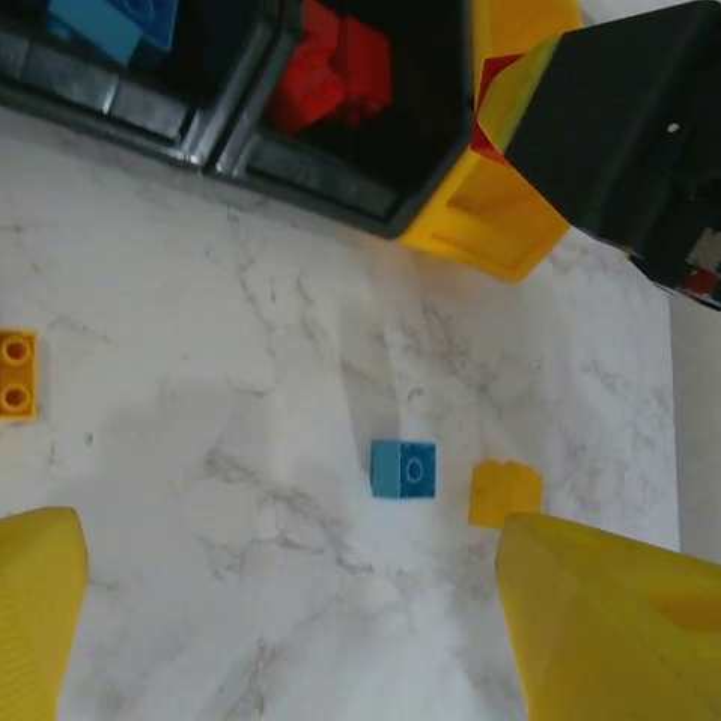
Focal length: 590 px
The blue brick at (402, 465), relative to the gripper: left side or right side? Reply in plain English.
Compared with the jaws, the blue brick at (402, 465) is off to the right.

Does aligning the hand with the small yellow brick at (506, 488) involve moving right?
Yes.

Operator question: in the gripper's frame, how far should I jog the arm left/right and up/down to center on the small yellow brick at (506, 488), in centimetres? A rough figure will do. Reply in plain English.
The sideways and vertical offset from the gripper's axis to the small yellow brick at (506, 488) is 13 cm to the right and 18 cm down.

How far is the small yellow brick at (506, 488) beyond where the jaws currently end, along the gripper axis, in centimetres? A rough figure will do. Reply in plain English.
The axial distance from the jaws to the small yellow brick at (506, 488) is 21 cm.

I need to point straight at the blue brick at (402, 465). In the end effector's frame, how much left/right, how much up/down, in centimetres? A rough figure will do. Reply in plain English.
To center the blue brick at (402, 465) on the tool axis, the gripper moves 6 cm to the right and 13 cm down.

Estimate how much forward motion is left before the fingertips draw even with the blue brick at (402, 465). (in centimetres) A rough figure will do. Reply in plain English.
Counting only the direction the gripper points, the blue brick at (402, 465) is ahead of the jaw tips by 18 cm.

